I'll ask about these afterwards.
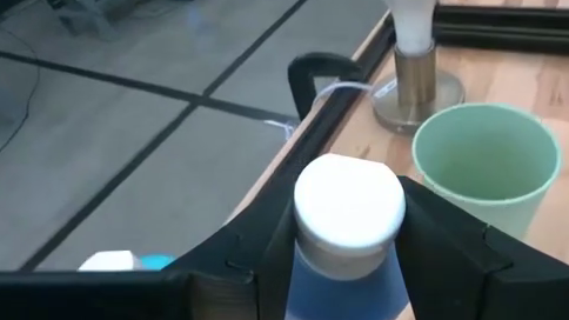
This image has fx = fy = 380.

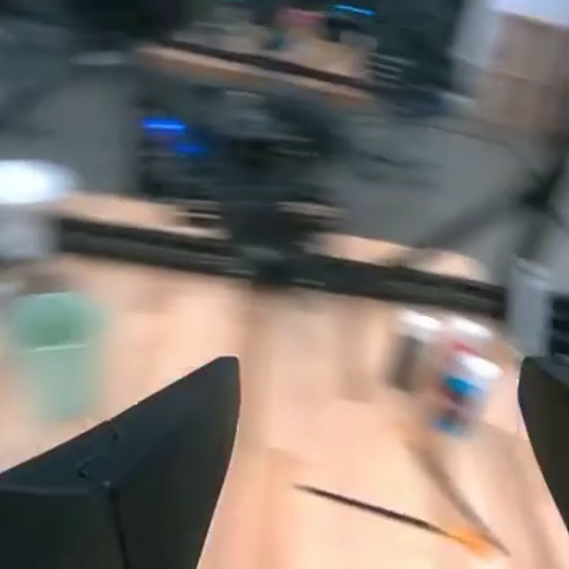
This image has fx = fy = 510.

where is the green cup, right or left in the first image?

right

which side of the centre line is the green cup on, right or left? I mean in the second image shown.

left

